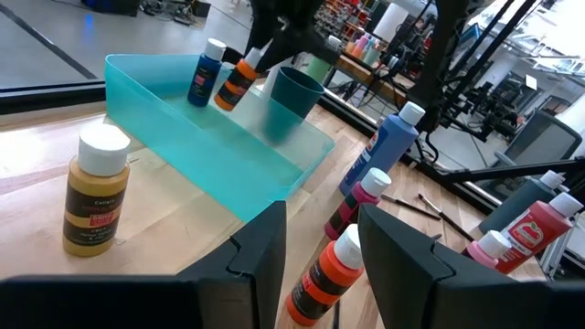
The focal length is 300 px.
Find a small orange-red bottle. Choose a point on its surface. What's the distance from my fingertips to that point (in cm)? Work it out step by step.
Where the fingertips would meet: at (322, 219), depth ≈ 11.0 cm
Small orange-red bottle: at (335, 270), depth ≈ 22.7 cm
Forward = object depth − fingertip depth = 22.7 − 11.0 = 11.7 cm
Right of the fingertips ≈ 2.1 cm
Down from the fingertips ≈ 6.0 cm
Total distance = √(forward² + right² + down²) = √(11.7² + 2.1² + 6.0²) = 13.3 cm
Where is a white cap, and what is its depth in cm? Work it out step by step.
Pixel: (104, 143)
Opposite edges: (101, 176), (106, 124)
Span in the image = √((106 − 101)² + (176 − 124)²) = 52 px
Actual span ≈ 3.5 cm
Depth = focal length × actual span ÷ span in the image = 300 × 3.5 ÷ 52 = 20.2 cm
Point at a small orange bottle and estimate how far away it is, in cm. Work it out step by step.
Pixel: (234, 88)
Opposite edges: (221, 107), (259, 52)
Span in the image = √((259 − 221)² + (107 − 52)²) = 67 px
Actual span ≈ 10.0 cm
Depth = focal length × actual span ÷ span in the image = 300 × 10.0 ÷ 67 = 44.8 cm
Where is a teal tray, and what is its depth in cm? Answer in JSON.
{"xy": [249, 151], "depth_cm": 45.7}
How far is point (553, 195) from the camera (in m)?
0.534
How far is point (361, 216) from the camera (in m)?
0.099
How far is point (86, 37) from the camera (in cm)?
231.4
